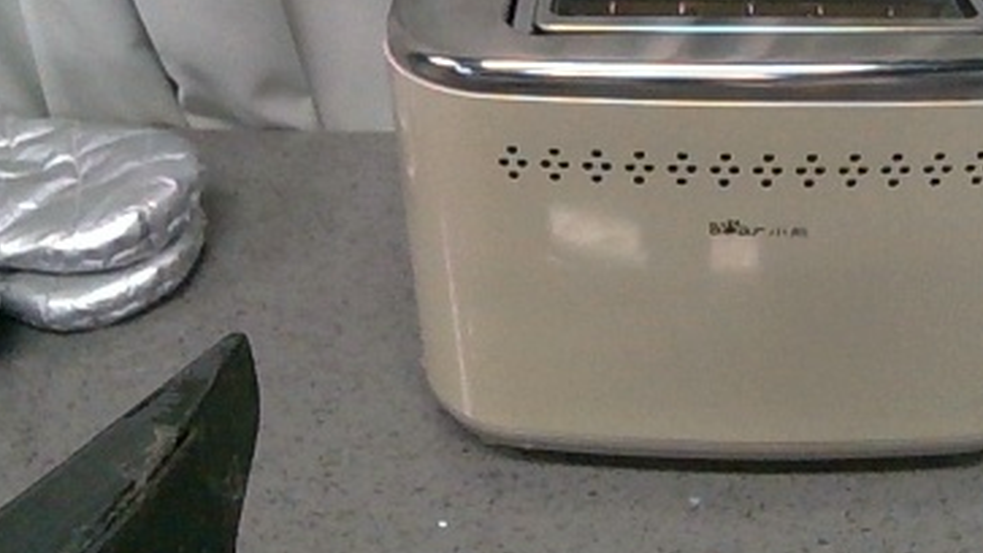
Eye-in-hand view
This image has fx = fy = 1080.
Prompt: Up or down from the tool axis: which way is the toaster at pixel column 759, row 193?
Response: down

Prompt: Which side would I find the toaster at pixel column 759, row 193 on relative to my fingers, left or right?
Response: right

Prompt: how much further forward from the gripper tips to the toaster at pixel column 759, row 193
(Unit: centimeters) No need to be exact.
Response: 21

